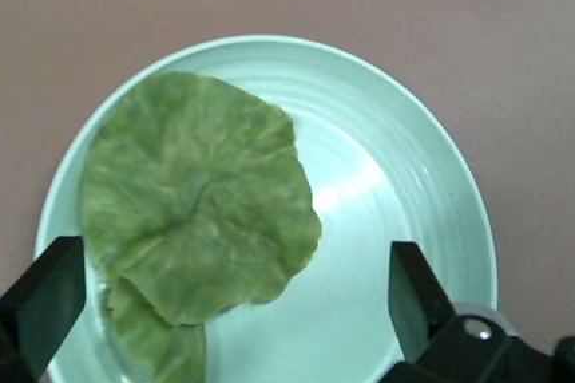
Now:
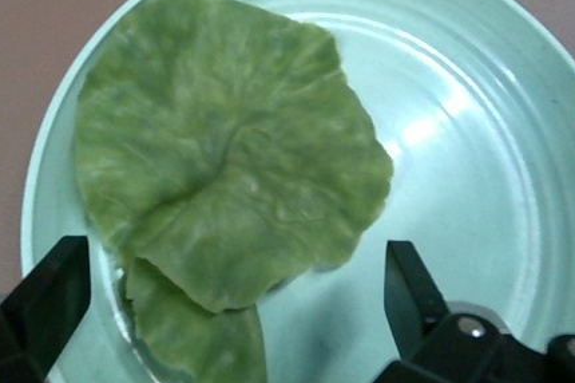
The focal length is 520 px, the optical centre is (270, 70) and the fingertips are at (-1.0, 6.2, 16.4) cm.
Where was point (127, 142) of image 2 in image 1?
[122, 185]
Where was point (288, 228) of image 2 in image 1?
[236, 267]
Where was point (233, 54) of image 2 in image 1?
[212, 123]
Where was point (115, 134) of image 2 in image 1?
[114, 178]
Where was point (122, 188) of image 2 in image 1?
[114, 221]
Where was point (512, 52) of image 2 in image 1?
[425, 152]
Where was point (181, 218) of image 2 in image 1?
[157, 251]
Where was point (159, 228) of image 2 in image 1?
[139, 255]
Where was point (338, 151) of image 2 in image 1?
[282, 213]
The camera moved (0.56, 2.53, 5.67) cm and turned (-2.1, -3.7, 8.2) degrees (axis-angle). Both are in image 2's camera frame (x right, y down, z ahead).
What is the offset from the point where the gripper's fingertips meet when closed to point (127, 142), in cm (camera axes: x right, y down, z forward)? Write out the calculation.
In image 1: (122, 185)
Lens distortion: small
Corrected for the turn = (122, 185) rotated by (2.1, 3.7, -8.2) degrees = (175, 181)
Shift in x = 175 − 127 = 48 px
Pixels from centre = 175 − 270 = -95 px
Depth = (focal length × move right − pixels from centre × move ahead) ÷ shift = (520 × 0.56 − (-95) × 5.67) ÷ 48 = (291.2 − (-538.65)) ÷ 48 = 829.85 ÷ 48 = 17.3 cm
Right of the camera = (x − centre x) × depth ÷ focal length = (127 − 270) × 17.3 ÷ 520 = -4.8 cm
Down from the camera = (y − centre y) × depth ÷ focal length = (142 − 70) × 17.3 ÷ 520 = 2.4 cm
From the fingertips = (right, down, depth) − fingertips = (-4.8, 2.4, 17.3) − (-1.0, 6.2, 16.4) = (-3.8, -3.8, 0.9) cm
Between the fingers? no
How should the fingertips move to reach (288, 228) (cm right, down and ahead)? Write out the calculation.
In image 1: (236, 267)
Lens distortion: small
Corrected for the turn = (236, 267) rotated by (2.1, 3.7, -8.2) degrees = (296, 246)
Shift in y = 246 − 228 = 18 px
Pixels from centre = 246 − 70 = 176 px
Depth = (focal length × move down − pixels from centre × move ahead) ÷ shift = (520 × 2.53 − 176 × 5.67) ÷ 18 = (1315.6 − 997.92) ÷ 18 = 317.68 ÷ 18 = 17.6 cm
Right of the camera = (x − centre x) × depth ÷ focal length = (288 − 270) × 17.6 ÷ 520 = 0.6 cm
Down from the camera = (y − centre y) × depth ÷ focal length = (228 − 70) × 17.6 ÷ 520 = 5.3 cm
From the fingertips = (right, down, depth) − fingertips = (0.6, 5.3, 17.6) − (-1.0, 6.2, 16.4) = (1.6, -0.9, 1.2) cm
Between the fingers? no
